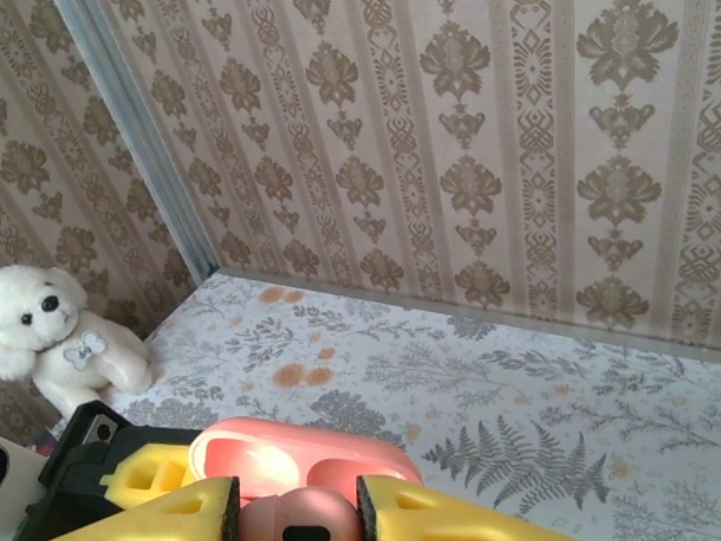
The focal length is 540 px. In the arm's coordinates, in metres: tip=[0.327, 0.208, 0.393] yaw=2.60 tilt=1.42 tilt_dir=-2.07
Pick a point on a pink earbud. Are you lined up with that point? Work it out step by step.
Pink earbud: pixel (302, 538)
Where the gripper would land if lowered straight down: (299, 502)
Offset right in the image: about 0.001 m
Offset up in the image: about -0.009 m
Image right, in the arm's axes = (cos(yaw), sin(yaw)) = (cos(2.60), sin(2.60)) = (-0.857, 0.516)
Image up, in the arm's axes = (-sin(yaw), cos(yaw)) = (-0.516, -0.857)
Move = offset right * image right + offset up * image up = 0.001 * (-0.857, 0.516) + (-0.009) * (-0.516, -0.857) = (0.004, 0.008) m
Goal = tip + move = (0.327, 0.208) + (0.004, 0.008) = (0.331, 0.216) m
Length of the move = sqrt(0.004^2 + 0.008^2) = 0.009 m
Lined up (within 0.02 m)? 0.009 < 0.02, so yes
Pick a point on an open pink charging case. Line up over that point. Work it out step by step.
Open pink charging case: pixel (262, 450)
Where the gripper would land if lowered straight down: (299, 502)
Offset right in the image: about -0.017 m
Offset up in the image: about 0.035 m
Image right, in the arm's axes = (cos(yaw), sin(yaw)) = (cos(2.60), sin(2.60)) = (-0.857, 0.516)
Image up, in the arm's axes = (-sin(yaw), cos(yaw)) = (-0.516, -0.857)
Move = offset right * image right + offset up * image up = -0.017 * (-0.857, 0.516) + 0.035 * (-0.516, -0.857) = (-0.003, -0.039) m
Goal = tip + move = (0.327, 0.208) + (-0.003, -0.039) = (0.324, 0.169) m
Length of the move = sqrt((-0.003)^2 + (-0.039)^2) = 0.039 m
Lined up already (within 0.02 m)? 0.039 >= 0.02, so no
